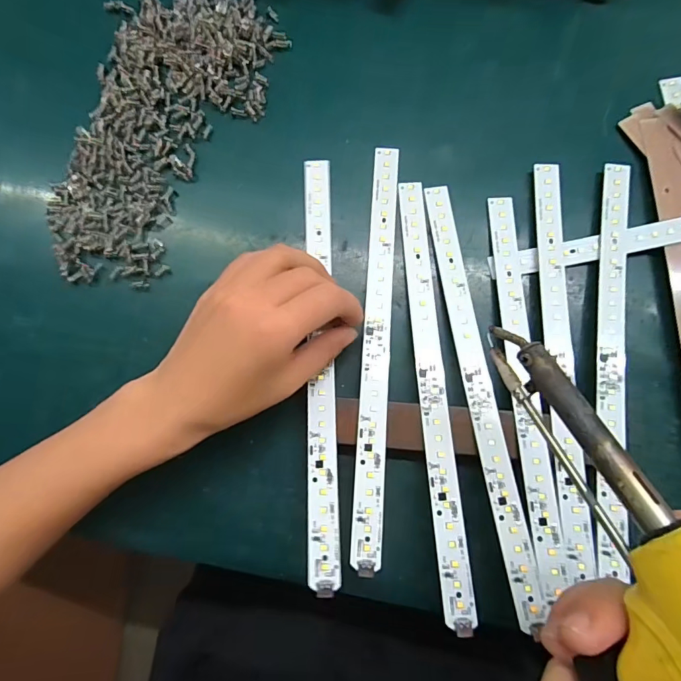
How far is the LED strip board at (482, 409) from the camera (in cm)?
28.4
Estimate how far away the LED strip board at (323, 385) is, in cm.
28.7
